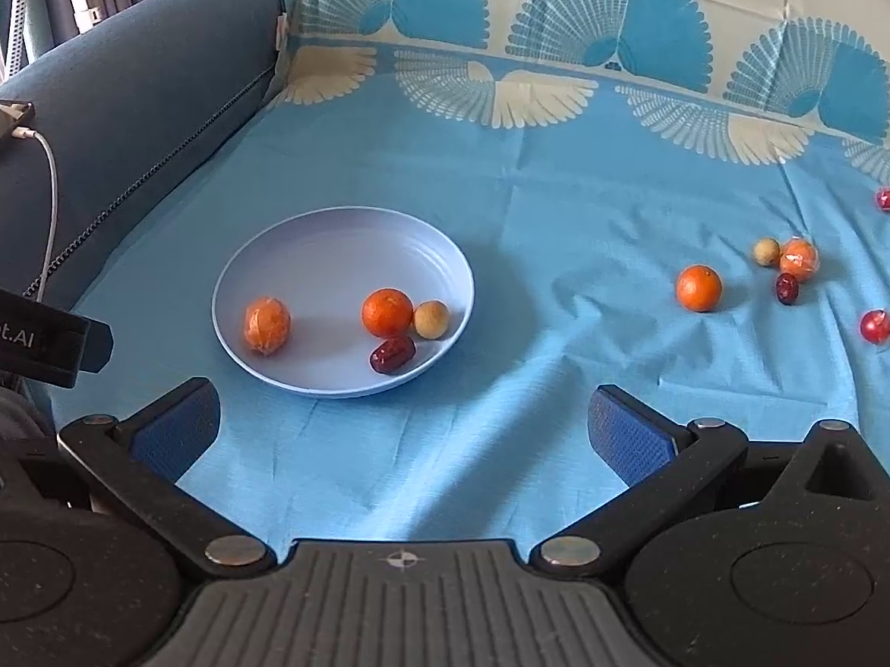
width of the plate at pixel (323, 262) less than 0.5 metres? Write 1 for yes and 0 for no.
1
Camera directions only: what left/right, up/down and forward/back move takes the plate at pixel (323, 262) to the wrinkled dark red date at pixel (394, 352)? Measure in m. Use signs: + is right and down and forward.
0.060, 0.059, -0.084
